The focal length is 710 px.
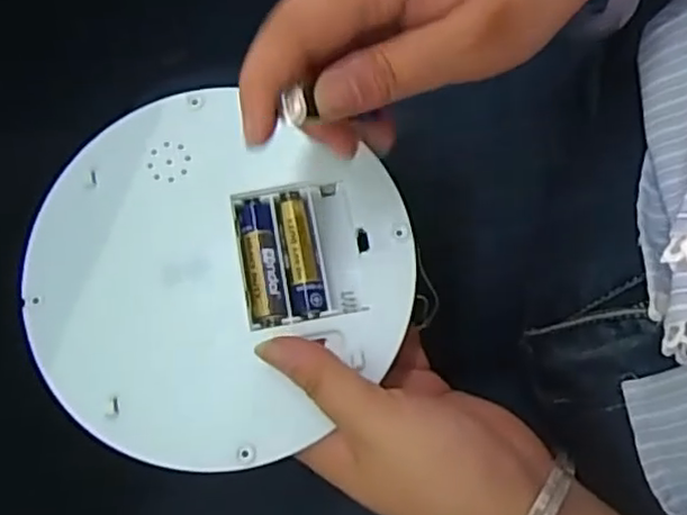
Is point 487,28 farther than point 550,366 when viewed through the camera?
No

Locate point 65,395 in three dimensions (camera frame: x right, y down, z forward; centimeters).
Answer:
(-10.4, 5.2, 26.7)

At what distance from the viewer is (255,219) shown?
290mm

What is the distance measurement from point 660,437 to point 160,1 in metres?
0.971

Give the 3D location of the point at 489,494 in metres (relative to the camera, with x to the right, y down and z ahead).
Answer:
(0.048, 0.078, 0.232)

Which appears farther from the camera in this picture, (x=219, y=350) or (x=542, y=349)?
(x=542, y=349)

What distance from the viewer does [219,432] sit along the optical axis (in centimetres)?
26.4

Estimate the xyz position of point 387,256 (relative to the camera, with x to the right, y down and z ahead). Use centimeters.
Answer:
(1.8, 0.0, 28.5)

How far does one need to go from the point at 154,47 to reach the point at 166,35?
0.094 feet

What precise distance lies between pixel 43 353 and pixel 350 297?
0.393 ft

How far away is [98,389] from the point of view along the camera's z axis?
0.267 meters

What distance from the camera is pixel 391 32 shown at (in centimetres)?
22.8

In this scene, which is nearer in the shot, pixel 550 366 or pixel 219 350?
pixel 219 350

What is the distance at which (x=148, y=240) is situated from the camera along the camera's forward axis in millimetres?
285

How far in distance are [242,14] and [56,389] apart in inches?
35.75

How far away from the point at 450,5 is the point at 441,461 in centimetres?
14.8

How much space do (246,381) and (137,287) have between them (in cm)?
5.7

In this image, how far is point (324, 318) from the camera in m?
0.277

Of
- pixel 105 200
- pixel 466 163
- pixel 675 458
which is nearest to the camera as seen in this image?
pixel 675 458

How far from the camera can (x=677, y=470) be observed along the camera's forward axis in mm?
259

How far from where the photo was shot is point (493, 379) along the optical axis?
15.19 inches

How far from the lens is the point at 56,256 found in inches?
11.11

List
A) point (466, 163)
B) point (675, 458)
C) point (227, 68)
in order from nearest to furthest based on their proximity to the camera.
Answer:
point (675, 458) < point (466, 163) < point (227, 68)
